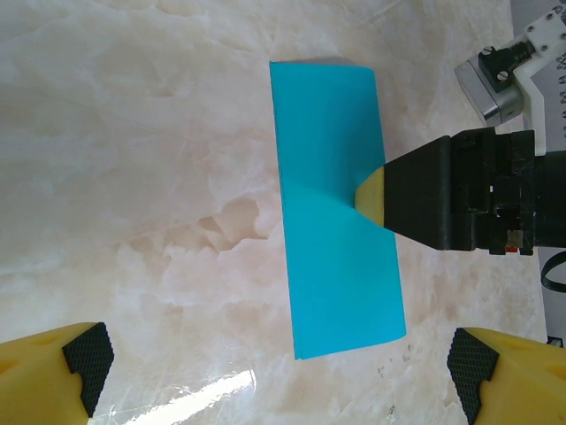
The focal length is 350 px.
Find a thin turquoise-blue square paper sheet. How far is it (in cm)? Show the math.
Location: (342, 267)
Endpoints: (325, 64), (350, 349)
Apparent size = √((350 − 325)² + (349 − 64)²) = 286 px
True size ≈ 20.9 cm
Distance from the camera = focal length × true size / apparent size = 350 × 20.9 / 286 = 25.6 cm
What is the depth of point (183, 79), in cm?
18.1
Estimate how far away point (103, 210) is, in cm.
15.3
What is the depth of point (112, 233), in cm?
15.5
